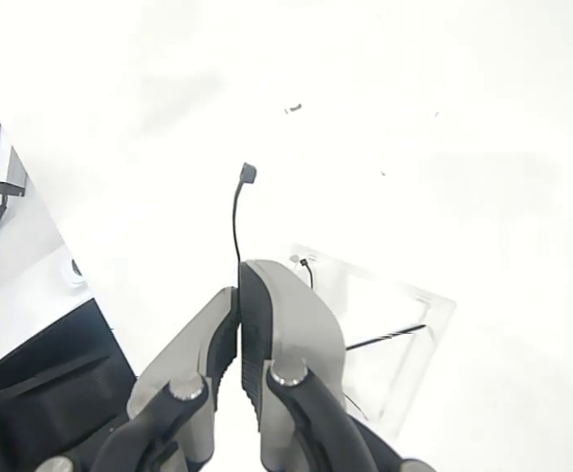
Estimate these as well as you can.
Input: Depth order question: does the tray at (378, 346) come after pixel (178, 425) going away from the camera? Return a boolean.
Output: true
Input: Depth order question: does pixel (569, 315) come after pixel (47, 58) going away from the camera? Return a boolean.
Output: false
Input: Depth order question: does pixel (218, 119) come after pixel (551, 286) going away from the camera? Return a boolean.
Output: true
Input: Depth order question: does pixel (201, 23) come after pixel (360, 415) going away from the camera? Return a boolean.
Output: true
Input: Can you estimate how far pixel (47, 58) is from the tray at (378, 346)? Reply in plain English.
Output: The distance is about 35.5cm.
Input: If I drew a straight line from pixel (551, 286) to pixel (360, 415), how long would it be? Reply in plain English.
Output: That's roughly 13.4cm.
